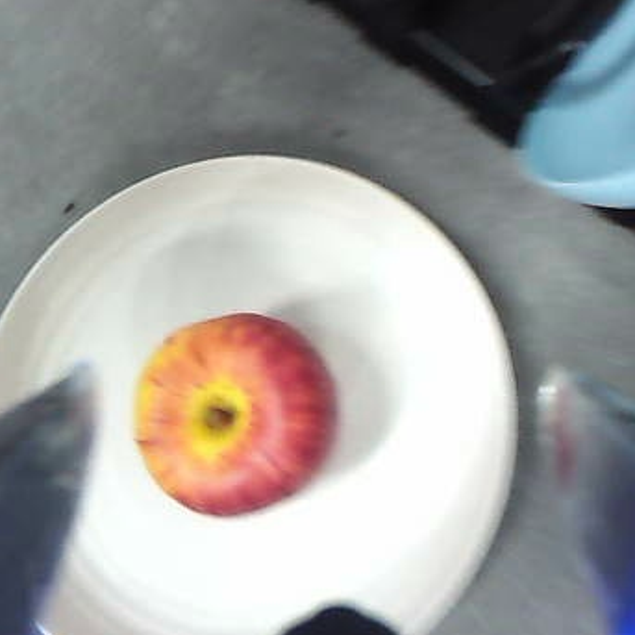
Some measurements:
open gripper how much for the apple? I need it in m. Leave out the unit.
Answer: 0.066
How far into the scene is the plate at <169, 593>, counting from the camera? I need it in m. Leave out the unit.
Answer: 0.306
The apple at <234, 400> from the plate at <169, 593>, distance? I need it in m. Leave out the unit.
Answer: 0.092
